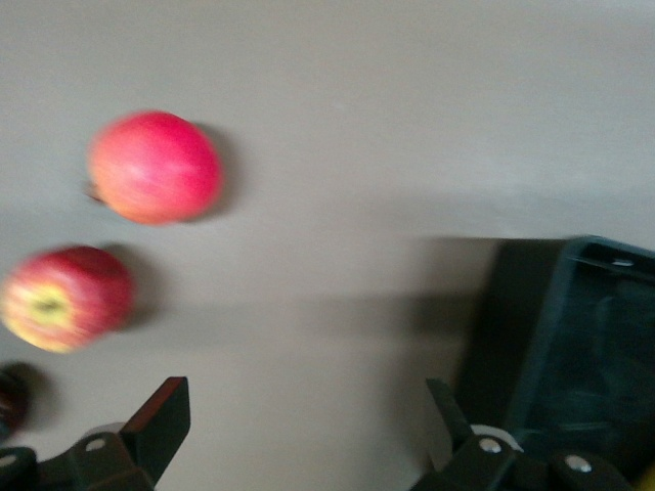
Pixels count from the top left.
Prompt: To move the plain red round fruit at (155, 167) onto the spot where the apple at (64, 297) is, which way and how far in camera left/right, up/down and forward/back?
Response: left: 0.063 meters, down: 0.079 meters, forward: 0.014 meters

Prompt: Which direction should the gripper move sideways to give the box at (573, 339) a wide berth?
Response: left

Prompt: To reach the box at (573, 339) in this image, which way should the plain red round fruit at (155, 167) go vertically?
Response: down

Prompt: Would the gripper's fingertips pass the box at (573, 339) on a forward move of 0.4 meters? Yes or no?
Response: yes

